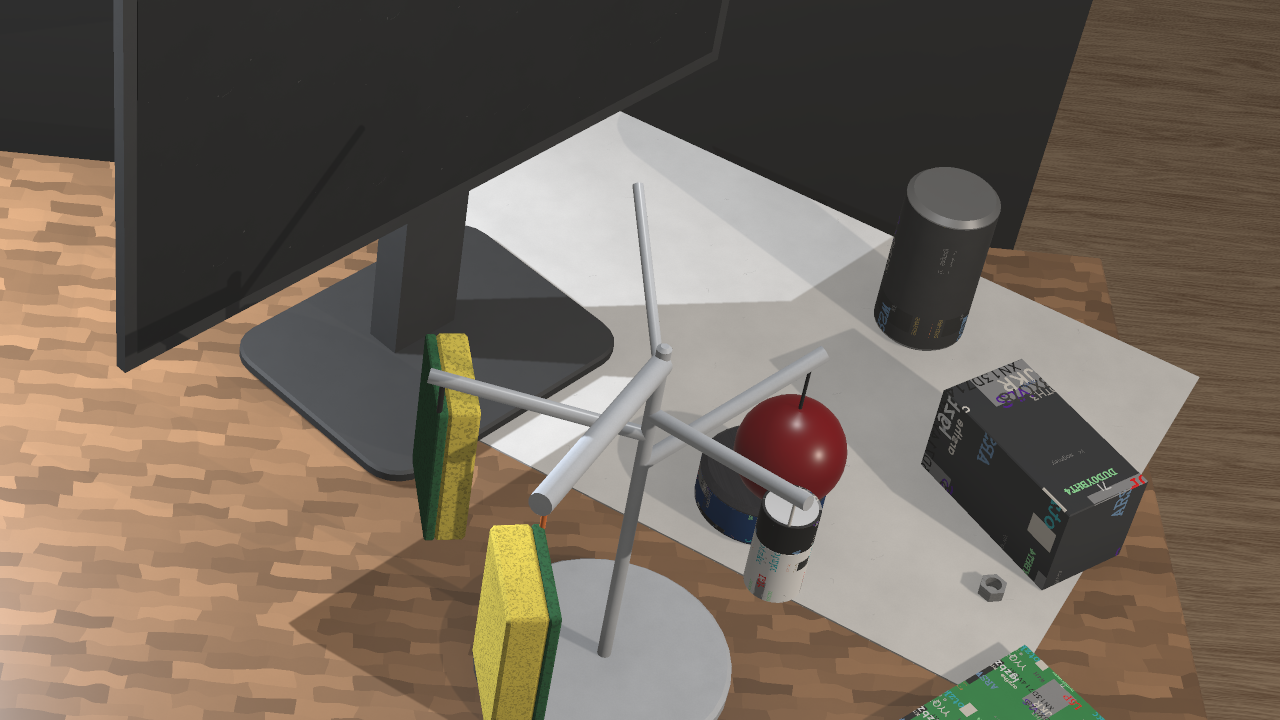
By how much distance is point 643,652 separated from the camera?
1.499m

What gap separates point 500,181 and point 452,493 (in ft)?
1.508

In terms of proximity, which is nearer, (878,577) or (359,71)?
(359,71)

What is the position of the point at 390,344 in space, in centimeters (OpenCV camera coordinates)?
(-16.9, -1.0, 166.3)

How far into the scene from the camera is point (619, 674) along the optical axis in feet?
4.867

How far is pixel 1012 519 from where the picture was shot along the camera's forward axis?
1.602m

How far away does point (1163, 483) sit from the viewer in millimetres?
2701

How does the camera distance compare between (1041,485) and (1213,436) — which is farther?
(1213,436)

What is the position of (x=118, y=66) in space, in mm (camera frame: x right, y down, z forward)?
(-273, -154, 1288)

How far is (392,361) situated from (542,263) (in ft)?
0.533

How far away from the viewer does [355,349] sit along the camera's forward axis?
166.1 cm

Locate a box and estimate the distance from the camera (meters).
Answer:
(1033, 473), 1.575 meters

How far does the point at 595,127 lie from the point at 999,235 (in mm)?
446

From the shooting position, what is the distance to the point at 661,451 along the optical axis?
137.9cm

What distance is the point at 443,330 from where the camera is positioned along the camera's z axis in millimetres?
1687

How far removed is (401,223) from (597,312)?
8.64 inches

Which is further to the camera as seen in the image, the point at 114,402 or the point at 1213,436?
the point at 1213,436

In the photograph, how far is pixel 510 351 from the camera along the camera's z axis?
168.1 centimetres
